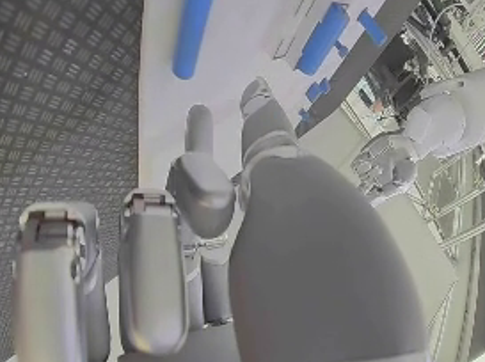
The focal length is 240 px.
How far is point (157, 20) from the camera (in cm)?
11.2
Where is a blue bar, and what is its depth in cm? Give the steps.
Pixel: (327, 32)
Edge pixels: (302, 69), (343, 7)
Apparent span = sqrt((343 - 302)^2 + (69 - 7)^2) = 74 px
Real span ≈ 6.3 cm
Distance from the camera = focal length * real span / apparent span = 240 * 6.3 / 74 = 20.4 cm
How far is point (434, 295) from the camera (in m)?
1.01
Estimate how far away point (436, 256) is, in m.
1.03
